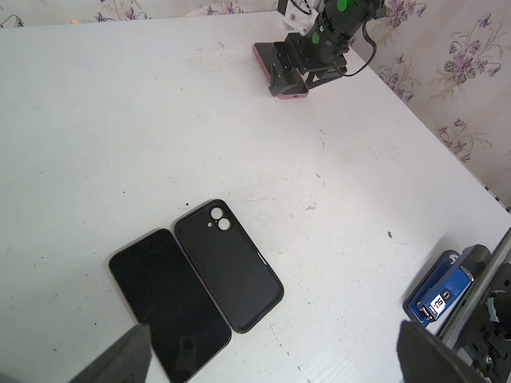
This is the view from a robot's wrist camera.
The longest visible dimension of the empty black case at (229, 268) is 6.1 inches.
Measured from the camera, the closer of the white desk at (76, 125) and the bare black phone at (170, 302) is the bare black phone.
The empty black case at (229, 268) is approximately 3.0 inches in width.
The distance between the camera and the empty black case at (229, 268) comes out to 12.5 inches.
